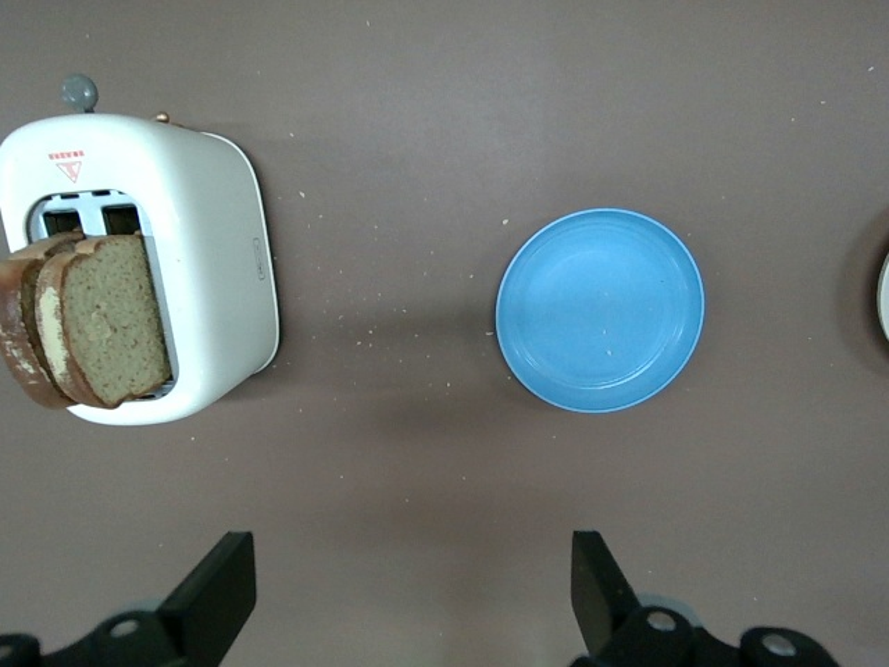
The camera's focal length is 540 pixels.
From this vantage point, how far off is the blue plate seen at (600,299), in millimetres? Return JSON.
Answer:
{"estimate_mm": 529}
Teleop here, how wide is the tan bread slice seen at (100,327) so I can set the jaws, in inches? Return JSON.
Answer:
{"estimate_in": 3.1}
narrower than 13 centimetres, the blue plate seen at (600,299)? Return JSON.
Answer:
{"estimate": false}
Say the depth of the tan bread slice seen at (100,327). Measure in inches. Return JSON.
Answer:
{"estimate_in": 13.3}
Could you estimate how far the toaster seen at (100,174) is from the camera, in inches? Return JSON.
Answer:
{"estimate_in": 14.1}
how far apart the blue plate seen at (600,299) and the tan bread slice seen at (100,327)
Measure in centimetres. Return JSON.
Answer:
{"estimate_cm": 41.7}
